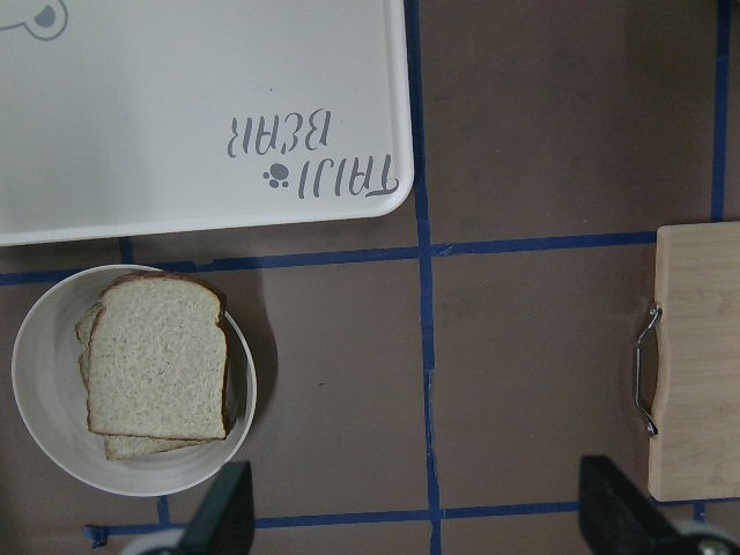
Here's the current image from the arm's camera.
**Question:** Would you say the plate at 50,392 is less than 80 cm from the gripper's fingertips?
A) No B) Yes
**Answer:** B

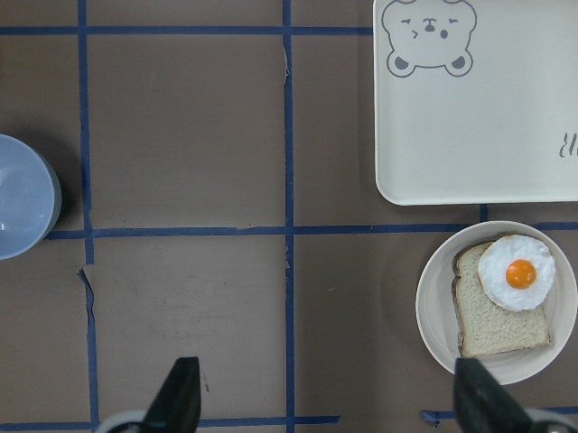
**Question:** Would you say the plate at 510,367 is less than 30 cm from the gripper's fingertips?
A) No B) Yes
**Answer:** A

